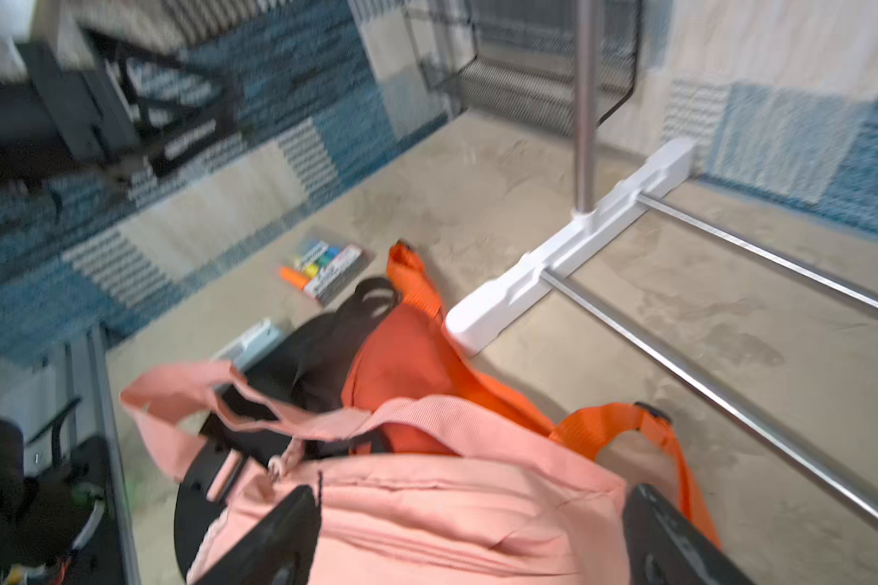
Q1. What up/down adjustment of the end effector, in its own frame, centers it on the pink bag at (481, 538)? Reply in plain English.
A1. The gripper-frame vertical offset from the gripper line to the pink bag comes out to 117mm down.

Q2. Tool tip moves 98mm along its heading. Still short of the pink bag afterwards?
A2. No

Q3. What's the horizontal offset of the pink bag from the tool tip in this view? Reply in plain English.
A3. With respect to the gripper tips, the lateral displacement of the pink bag is 3mm right.

